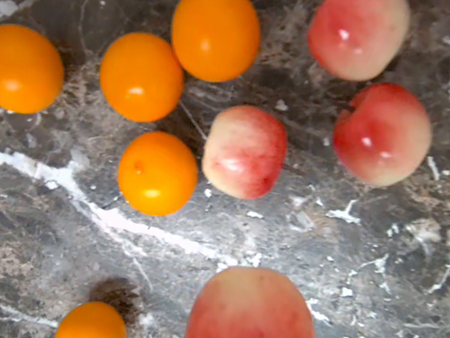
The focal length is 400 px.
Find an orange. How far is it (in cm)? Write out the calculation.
Pixel: (16, 61)
Edges: (8, 109), (28, 28)
Apparent size = sqrt((28 - 8)^2 + (109 - 28)^2) = 83 px
Physical size: about 3.2 cm
Depth = focal length * physical size / apparent size = 400 * 3.2 / 83 = 15.4 cm
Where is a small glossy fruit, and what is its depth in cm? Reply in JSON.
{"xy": [383, 136], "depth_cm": 14.0}
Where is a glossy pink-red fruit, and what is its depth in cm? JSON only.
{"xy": [249, 335], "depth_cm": 9.4}
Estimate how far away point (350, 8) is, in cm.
13.0
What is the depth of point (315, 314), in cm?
19.7
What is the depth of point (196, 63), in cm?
14.9
